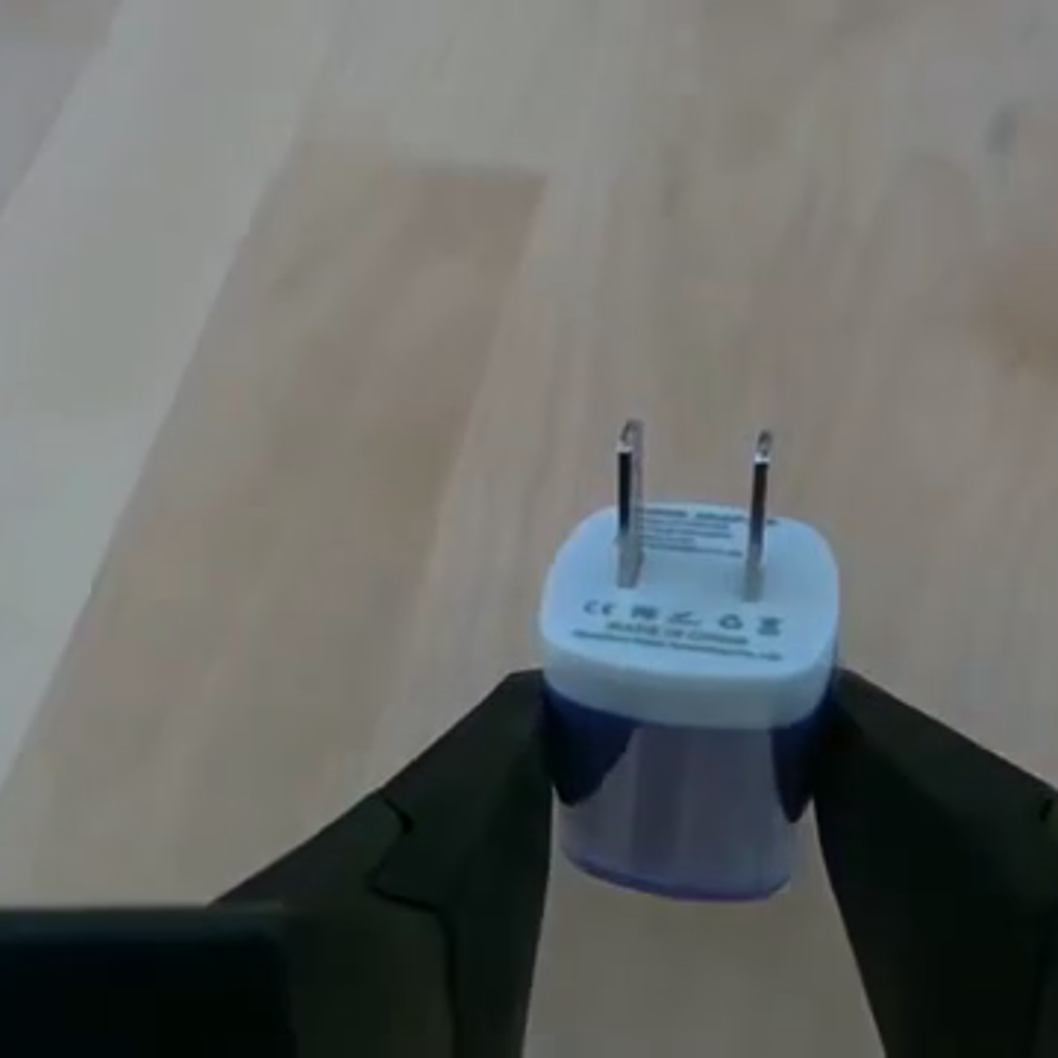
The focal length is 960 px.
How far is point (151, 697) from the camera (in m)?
0.132
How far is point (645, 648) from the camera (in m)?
0.094
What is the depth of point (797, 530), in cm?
10.6
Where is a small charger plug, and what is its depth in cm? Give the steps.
Pixel: (692, 586)
Opposite edges: (665, 896), (700, 503)
Span in pixels = √((700 − 665)² + (896 − 503)²) = 395 px
True span ≈ 4.3 cm
Depth = focal length × true span / span in pixels = 960 × 4.3 / 395 = 10.5 cm
